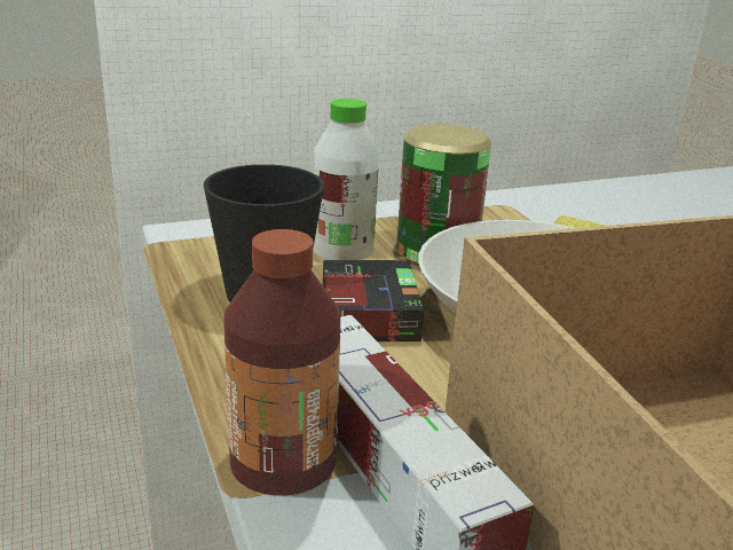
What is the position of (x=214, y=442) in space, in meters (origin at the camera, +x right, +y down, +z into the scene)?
(-0.089, 0.098, 0.453)

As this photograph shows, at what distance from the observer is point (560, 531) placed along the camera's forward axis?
36.1 centimetres

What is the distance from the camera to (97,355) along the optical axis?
6.384ft

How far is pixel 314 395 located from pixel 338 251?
0.292 m

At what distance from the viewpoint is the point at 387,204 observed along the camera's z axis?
0.806m

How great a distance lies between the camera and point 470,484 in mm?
366

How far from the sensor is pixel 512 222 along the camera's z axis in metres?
0.662

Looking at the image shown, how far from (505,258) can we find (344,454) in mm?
147

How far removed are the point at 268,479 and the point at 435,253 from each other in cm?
26.5

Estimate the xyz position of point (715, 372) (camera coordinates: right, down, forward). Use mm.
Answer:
(240, 67, 534)

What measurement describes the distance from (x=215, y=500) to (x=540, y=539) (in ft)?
2.810

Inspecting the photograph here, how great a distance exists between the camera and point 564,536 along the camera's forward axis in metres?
0.359

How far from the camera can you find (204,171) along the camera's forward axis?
3.042ft

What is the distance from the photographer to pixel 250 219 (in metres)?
0.545

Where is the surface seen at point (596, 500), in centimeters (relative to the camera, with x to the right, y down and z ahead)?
(9.7, 9.5, 32.9)

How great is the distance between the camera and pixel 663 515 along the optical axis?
28.5cm
